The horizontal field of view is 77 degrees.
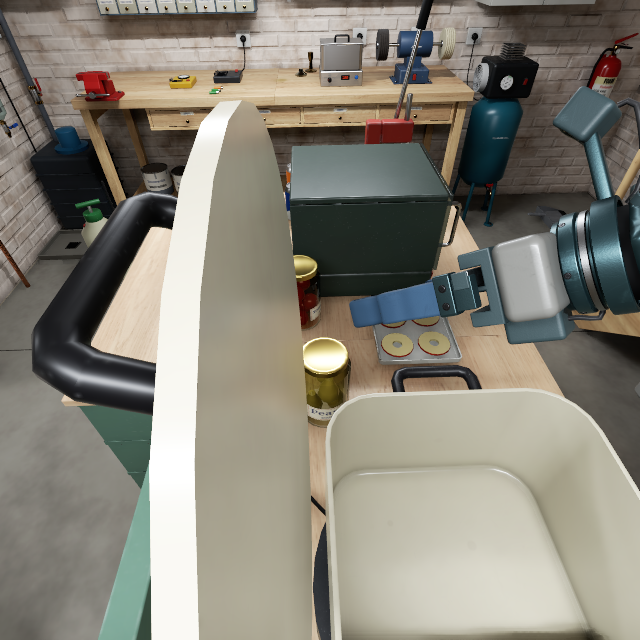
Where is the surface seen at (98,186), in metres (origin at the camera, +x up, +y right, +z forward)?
(0.882, -1.463, 2.631)

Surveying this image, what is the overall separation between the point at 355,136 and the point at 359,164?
6.866 ft

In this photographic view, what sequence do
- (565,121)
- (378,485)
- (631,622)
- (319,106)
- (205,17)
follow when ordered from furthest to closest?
(205,17), (319,106), (378,485), (631,622), (565,121)

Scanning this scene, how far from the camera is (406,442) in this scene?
1.778 ft

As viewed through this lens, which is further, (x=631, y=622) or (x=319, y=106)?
(x=319, y=106)

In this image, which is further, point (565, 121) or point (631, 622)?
point (631, 622)

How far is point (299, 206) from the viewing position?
0.844m

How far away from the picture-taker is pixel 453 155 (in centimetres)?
234.3

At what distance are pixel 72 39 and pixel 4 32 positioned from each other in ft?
1.109

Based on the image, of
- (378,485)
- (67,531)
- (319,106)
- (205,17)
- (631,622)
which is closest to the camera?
(631,622)

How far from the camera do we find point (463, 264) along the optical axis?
9.63 inches

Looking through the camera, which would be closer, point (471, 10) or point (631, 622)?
point (631, 622)

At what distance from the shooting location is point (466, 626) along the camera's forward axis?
18.11 inches

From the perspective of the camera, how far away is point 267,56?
2.475 m

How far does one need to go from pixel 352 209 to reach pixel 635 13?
287.7 cm

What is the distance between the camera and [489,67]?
7.417ft

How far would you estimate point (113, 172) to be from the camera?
235.1 cm

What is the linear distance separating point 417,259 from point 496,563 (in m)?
0.634

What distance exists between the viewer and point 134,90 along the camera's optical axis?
2.176m

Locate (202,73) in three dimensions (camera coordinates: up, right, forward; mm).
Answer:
(1509, -719, 2439)

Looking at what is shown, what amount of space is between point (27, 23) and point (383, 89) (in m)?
2.113

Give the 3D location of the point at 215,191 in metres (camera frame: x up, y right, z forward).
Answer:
(0.032, -0.026, 0.098)

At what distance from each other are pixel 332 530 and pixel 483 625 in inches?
10.28
